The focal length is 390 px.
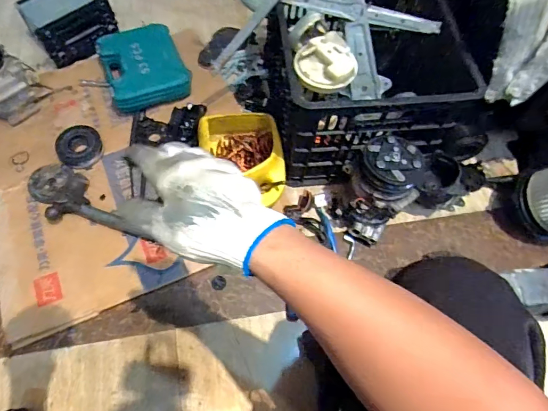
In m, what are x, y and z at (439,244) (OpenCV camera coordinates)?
(0.370, 0.087, 0.909)

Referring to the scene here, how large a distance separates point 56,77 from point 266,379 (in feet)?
3.123

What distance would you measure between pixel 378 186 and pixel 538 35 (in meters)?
0.353

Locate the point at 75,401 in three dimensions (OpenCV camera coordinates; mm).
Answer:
(-363, 359, 695)

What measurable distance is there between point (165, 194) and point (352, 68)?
0.569 m

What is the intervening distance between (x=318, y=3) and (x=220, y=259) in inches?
26.93

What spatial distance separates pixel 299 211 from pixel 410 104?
0.317 meters

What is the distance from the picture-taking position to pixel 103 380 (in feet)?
2.341

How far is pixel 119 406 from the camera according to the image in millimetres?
700

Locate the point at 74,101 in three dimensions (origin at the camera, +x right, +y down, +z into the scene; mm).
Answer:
(-535, -277, 1015)

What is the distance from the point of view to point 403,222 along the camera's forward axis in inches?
35.73

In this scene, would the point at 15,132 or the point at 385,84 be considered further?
the point at 15,132

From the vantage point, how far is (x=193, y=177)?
12.34 inches

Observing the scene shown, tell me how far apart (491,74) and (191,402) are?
0.823 metres

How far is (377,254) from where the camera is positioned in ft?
2.893

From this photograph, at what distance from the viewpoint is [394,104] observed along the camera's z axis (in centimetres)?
69.7

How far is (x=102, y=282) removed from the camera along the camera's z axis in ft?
2.575

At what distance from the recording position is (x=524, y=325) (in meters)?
0.352

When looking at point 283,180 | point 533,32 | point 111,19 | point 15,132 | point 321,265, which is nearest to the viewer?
point 321,265

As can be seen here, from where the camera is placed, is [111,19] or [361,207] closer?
[361,207]

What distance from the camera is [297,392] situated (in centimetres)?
72.4

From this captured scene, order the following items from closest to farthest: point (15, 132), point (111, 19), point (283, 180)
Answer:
1. point (283, 180)
2. point (15, 132)
3. point (111, 19)

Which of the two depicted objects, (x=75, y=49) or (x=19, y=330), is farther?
(x=75, y=49)
